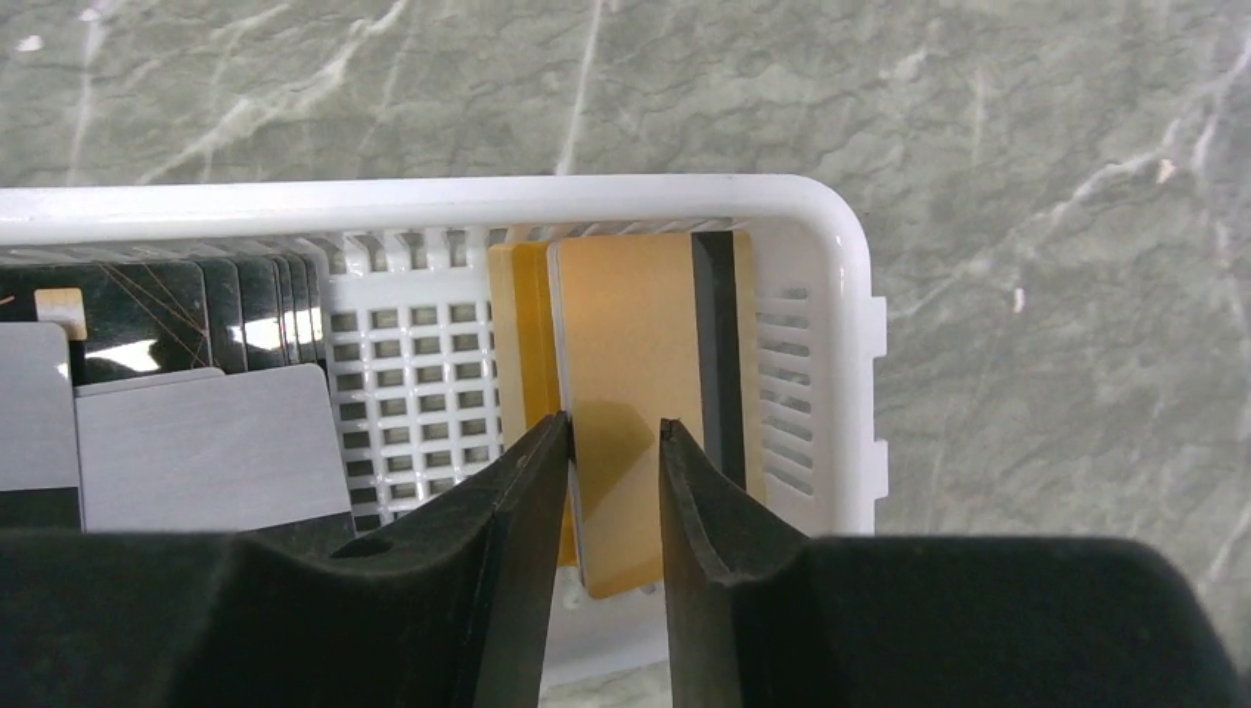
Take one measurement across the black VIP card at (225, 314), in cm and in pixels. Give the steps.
Physical span ≈ 2.6 cm
Edge pixels: (215, 258), (236, 371)
Span in the image = √((236 - 215)² + (371 - 258)²) = 115 px
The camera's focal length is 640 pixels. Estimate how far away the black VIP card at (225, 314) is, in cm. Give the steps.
Distance = focal length · physical span / span in the image = 640 · 2.6 / 115 = 14.5 cm
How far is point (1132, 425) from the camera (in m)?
0.229
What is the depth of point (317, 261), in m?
0.154
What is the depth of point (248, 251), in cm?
14.8
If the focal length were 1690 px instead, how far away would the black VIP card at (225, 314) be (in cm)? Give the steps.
Distance = focal length · physical span / span in the image = 1690 · 2.6 / 115 = 38.2 cm
